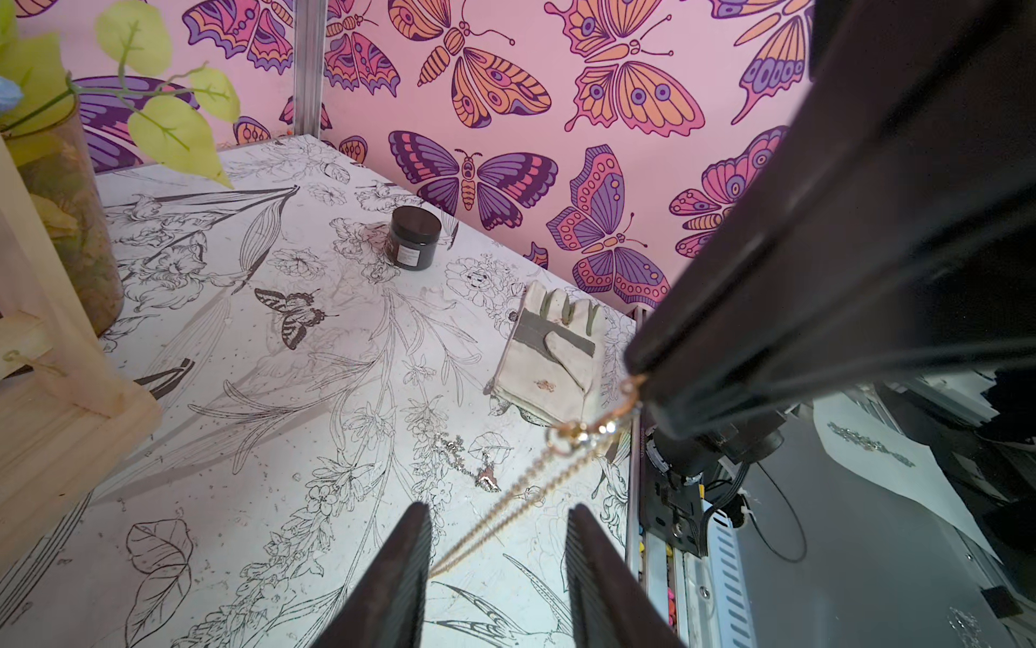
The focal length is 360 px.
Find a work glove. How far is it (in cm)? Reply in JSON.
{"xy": [555, 348], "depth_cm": 50.6}
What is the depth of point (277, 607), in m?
0.233
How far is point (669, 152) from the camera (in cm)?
55.0
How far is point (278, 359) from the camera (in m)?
0.351
